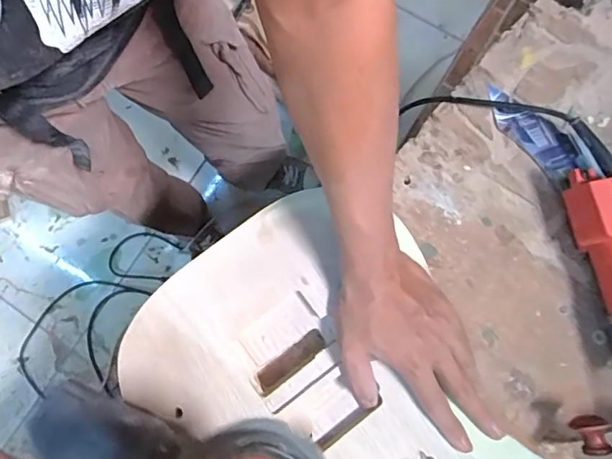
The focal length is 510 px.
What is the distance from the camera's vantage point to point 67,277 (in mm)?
1214

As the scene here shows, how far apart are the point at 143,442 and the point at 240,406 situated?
0.285 ft

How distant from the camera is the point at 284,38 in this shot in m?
0.294

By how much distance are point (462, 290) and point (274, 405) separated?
0.220 meters

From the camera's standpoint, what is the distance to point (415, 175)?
0.547 metres

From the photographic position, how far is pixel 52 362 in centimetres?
117.3

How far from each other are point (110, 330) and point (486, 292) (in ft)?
3.116

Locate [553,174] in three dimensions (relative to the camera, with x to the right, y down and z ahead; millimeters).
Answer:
(262, -59, 553)

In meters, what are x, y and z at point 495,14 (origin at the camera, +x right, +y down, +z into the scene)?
(0.504, -0.578, 1.349)

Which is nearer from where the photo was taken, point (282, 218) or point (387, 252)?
point (387, 252)

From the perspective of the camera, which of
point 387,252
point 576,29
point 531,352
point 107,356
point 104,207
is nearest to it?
point 387,252

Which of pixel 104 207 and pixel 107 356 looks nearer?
pixel 104 207

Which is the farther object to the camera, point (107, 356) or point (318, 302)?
point (107, 356)

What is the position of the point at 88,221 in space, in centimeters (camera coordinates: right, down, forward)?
(-54.4, -2.0, 123.1)

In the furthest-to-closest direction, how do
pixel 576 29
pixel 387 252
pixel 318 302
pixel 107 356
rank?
1. pixel 107 356
2. pixel 576 29
3. pixel 318 302
4. pixel 387 252

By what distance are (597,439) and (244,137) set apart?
0.578 m

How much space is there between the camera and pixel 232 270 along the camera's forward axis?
0.487m

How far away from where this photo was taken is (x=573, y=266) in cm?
53.8

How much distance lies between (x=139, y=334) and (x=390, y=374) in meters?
0.232

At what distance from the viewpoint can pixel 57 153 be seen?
1.913 ft

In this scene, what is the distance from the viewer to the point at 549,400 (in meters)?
0.515

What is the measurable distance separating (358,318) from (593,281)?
257 millimetres

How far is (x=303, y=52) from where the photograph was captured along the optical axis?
11.67 inches
